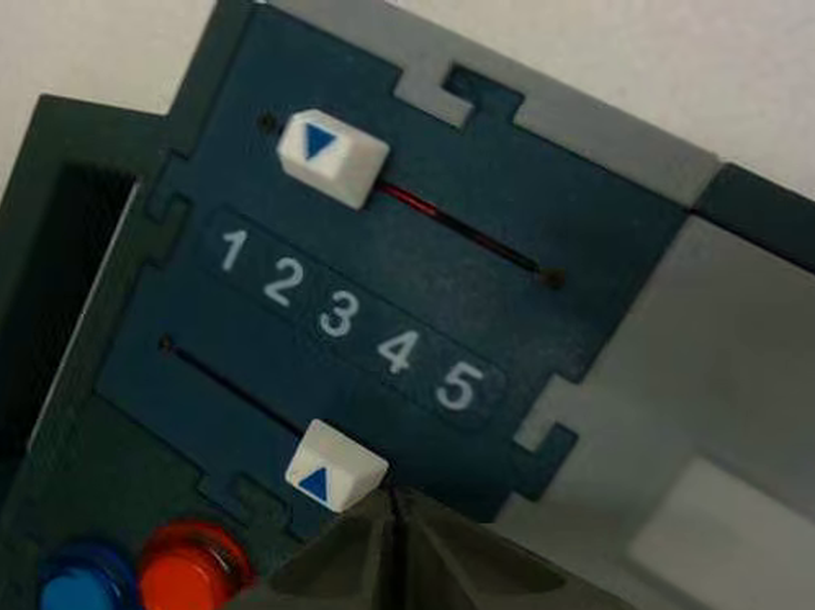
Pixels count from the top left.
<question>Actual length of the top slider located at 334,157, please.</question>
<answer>0.020 m</answer>
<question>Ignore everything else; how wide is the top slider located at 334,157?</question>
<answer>0.013 m</answer>
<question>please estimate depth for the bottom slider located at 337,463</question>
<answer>0.143 m</answer>
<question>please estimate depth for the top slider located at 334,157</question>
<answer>0.130 m</answer>
